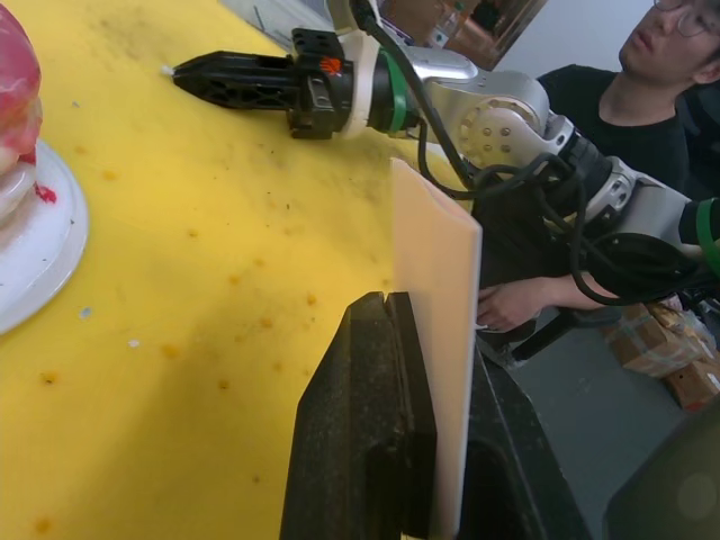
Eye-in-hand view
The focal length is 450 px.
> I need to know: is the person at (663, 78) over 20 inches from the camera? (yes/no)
yes
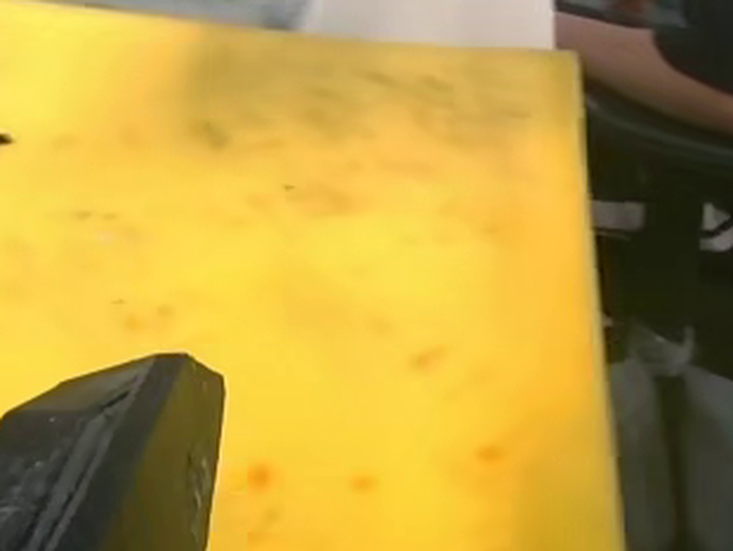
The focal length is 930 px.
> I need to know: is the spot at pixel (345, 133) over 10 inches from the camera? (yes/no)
yes
